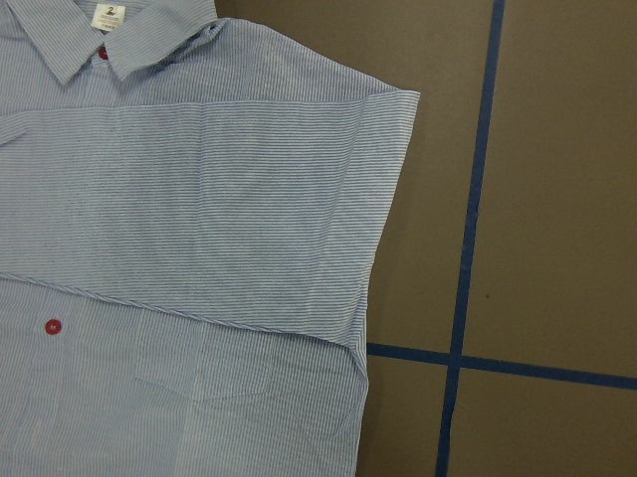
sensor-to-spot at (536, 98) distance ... 0.40 m
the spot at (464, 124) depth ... 0.40 m
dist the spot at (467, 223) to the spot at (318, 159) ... 0.14 m
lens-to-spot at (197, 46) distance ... 0.40 m
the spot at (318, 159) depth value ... 0.39 m
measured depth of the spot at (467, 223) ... 0.39 m
